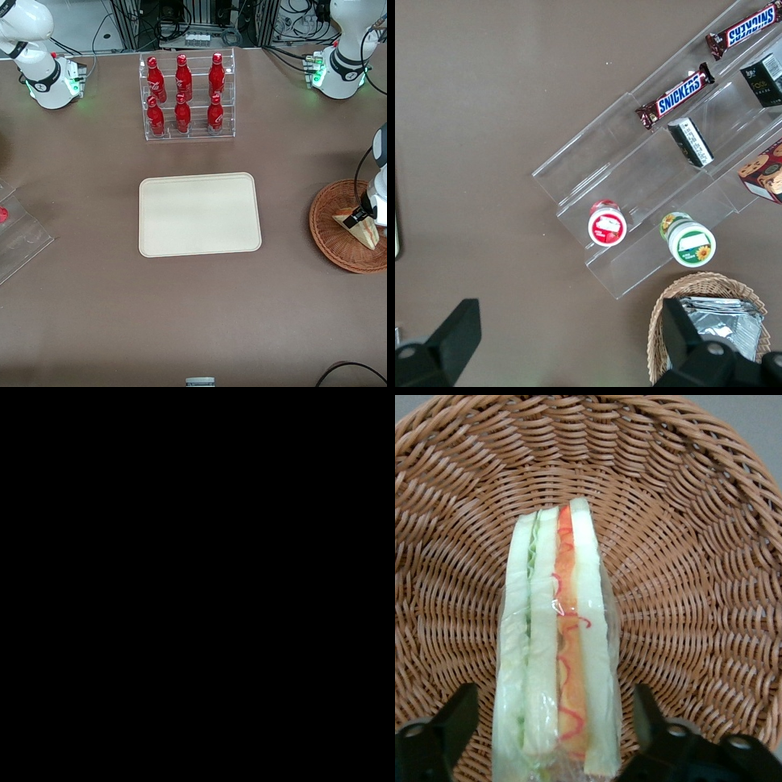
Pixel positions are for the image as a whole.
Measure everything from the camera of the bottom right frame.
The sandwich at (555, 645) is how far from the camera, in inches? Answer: 5.2
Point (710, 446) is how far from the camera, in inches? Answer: 6.4
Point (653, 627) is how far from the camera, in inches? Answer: 8.7
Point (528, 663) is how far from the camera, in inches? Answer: 5.1
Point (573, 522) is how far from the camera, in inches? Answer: 6.9
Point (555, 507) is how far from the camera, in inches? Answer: 7.5
